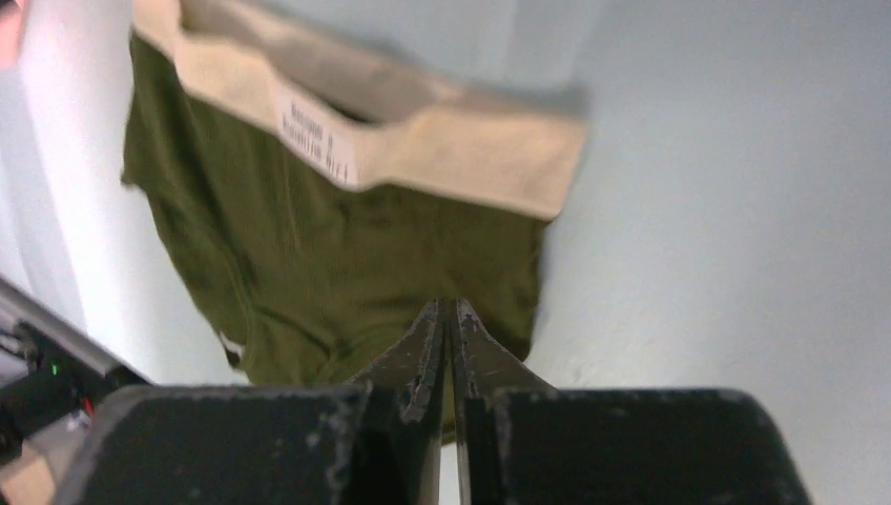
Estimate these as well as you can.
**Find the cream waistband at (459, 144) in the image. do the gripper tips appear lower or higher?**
Lower

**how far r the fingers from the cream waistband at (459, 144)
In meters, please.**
About 0.078 meters

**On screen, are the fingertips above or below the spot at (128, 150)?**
Below

